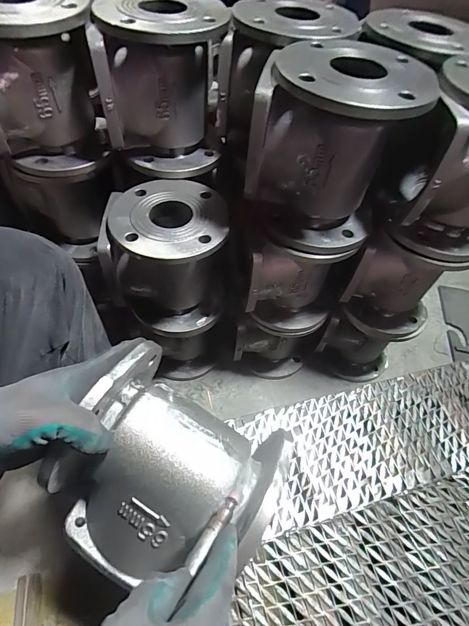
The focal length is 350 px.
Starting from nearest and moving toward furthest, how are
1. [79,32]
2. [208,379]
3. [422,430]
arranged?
[79,32], [422,430], [208,379]

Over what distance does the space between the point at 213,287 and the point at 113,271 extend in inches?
7.50

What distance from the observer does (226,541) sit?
276 millimetres

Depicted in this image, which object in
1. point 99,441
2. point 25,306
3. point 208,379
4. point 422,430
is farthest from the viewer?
point 208,379

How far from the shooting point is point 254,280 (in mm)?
538

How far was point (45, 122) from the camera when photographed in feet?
1.626

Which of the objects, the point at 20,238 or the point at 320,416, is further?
the point at 320,416

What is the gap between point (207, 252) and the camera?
1.571 ft

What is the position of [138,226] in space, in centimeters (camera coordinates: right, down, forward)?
(-13.5, -12.1, 48.8)

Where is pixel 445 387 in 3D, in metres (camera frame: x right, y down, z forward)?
(0.359, 0.127, 0.595)

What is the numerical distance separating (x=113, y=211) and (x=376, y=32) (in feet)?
1.493

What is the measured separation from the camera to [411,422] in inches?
22.03

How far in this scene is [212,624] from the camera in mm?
202

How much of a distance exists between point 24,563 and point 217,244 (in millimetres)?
597

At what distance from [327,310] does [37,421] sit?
51.9 cm

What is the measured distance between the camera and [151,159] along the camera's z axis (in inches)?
22.14

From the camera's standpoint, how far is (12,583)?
0.550 meters

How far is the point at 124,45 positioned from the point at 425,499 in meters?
0.711

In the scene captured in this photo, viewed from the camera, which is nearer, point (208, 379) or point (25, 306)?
point (25, 306)

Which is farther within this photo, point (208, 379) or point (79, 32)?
point (208, 379)

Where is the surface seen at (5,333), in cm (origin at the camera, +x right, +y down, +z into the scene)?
(-21.5, 1.9, 32.9)

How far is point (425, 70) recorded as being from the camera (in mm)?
396

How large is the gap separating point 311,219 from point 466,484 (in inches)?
17.61
